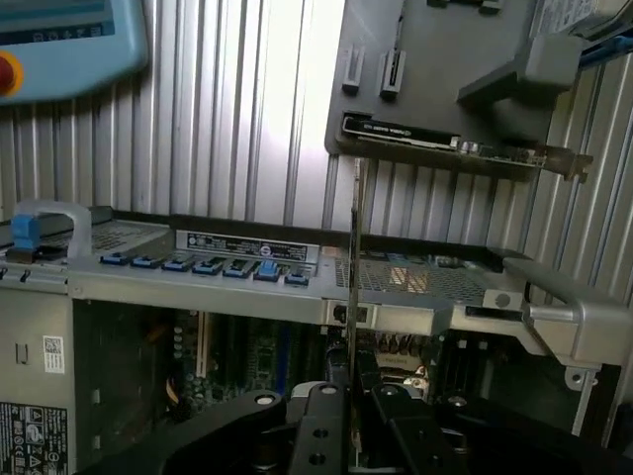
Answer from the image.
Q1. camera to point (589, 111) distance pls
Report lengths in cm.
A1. Its depth is about 36.5 cm.

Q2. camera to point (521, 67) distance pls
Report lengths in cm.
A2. Its depth is about 24.0 cm.

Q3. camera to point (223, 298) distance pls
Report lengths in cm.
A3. Its depth is about 23.3 cm.

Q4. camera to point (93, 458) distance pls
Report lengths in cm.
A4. Its depth is about 28.6 cm.

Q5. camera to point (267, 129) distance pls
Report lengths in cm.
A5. Its depth is about 37.6 cm.

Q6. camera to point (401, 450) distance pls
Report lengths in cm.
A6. Its depth is about 7.9 cm.

